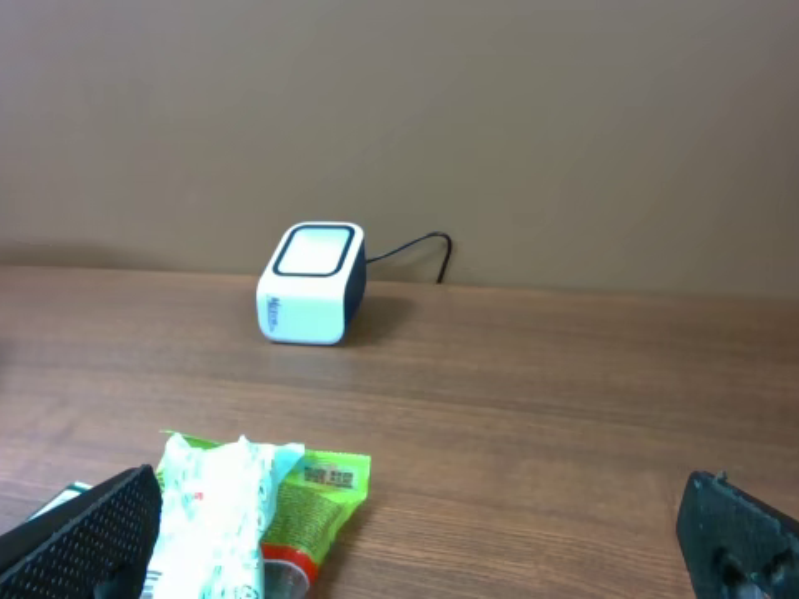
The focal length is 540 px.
<question>I need to line up with the green packet. How far sideways?</question>
<answer>Left by 5.9 centimeters.</answer>
